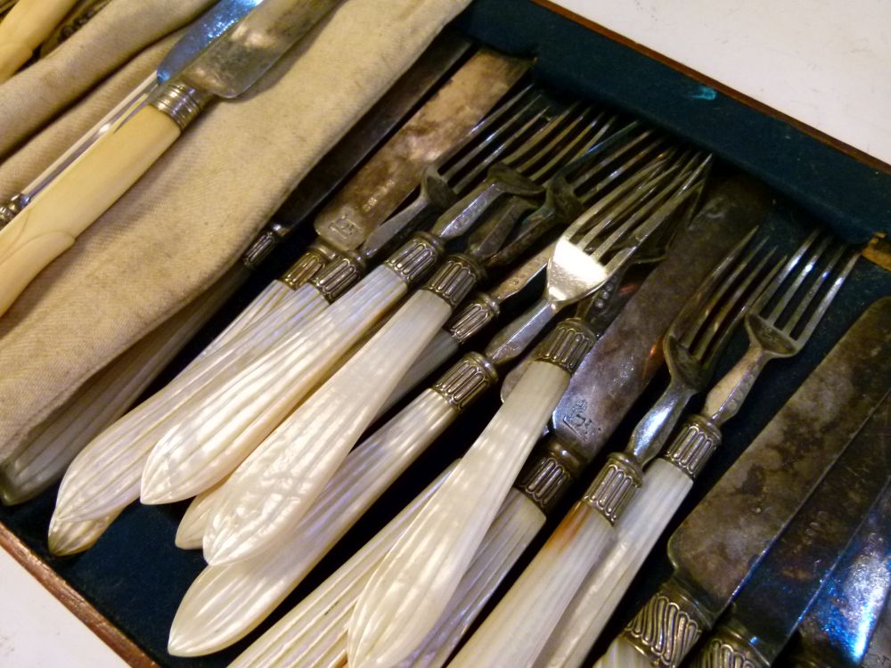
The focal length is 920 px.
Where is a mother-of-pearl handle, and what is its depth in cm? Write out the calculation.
Position in the image: (309, 540)
Endpoints: (178, 647), (445, 401)
Size in pixels = √((445 − 178)² + (647 − 401)²) = 363 px
Physical size ≈ 8.8 cm
Depth = focal length × physical size / size in pixels = 920 × 8.8 / 363 = 22.3 cm
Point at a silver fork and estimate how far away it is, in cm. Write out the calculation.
Position in the image: (768, 340)
Endpoints: (677, 467), (837, 242)
Size in pixels = √((837 − 677)² + (467 − 242)²) = 276 px
Physical size ≈ 7.8 cm
Depth = focal length × physical size / size in pixels = 920 × 7.8 / 276 = 26.0 cm
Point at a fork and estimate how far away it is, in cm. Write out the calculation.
Position in the image: (167, 409)
Endpoints: (53, 526), (541, 109)
Size in pixels = √((541 − 53)² + (526 − 109)²) = 642 px
Physical size ≈ 16.4 cm
Depth = focal length × physical size / size in pixels = 920 × 16.4 / 642 = 23.5 cm
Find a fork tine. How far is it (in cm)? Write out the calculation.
Position in the image: (734, 311)
Endpoints: (699, 361), (775, 248)
Size in pixels = √((775 − 699)² + (361 − 248)²) = 136 px
Physical size ≈ 3.9 cm
Depth = focal length × physical size / size in pixels = 920 × 3.9 / 136 = 26.4 cm
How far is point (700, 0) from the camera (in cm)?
33.9
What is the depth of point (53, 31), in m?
0.31
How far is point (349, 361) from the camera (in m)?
0.23
